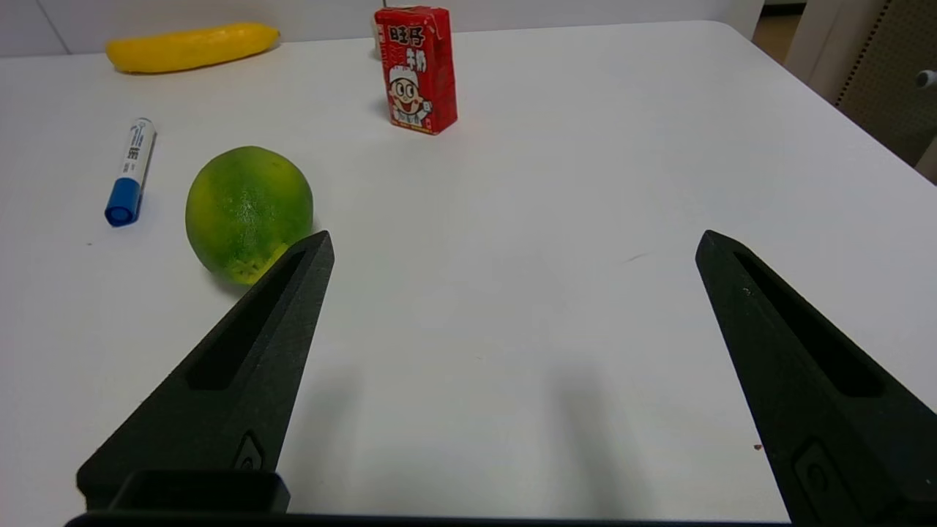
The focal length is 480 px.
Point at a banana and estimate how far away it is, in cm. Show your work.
Location: (184, 50)
Edges: (190, 31), (196, 67)
Apparent size = sqrt((196 - 190)**2 + (67 - 31)**2) = 36 px
Real size ~ 3.8 cm
Depth = focal length * real size / apparent size = 480 * 3.8 / 36 = 50.7 cm
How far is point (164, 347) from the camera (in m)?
0.240
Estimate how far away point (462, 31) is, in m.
0.579
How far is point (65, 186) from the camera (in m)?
0.360
